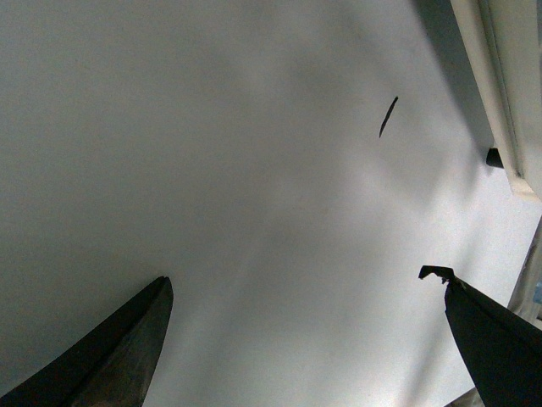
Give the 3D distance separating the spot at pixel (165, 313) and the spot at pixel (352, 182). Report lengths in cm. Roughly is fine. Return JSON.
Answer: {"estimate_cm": 10}
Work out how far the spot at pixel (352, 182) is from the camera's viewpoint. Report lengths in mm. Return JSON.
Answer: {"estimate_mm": 161}
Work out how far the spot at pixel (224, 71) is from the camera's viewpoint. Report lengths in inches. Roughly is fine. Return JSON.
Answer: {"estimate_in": 4}
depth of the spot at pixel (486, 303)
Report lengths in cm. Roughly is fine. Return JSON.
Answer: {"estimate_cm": 9}
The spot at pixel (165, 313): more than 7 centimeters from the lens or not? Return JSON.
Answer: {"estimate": true}
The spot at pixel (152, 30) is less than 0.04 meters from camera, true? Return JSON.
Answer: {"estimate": false}
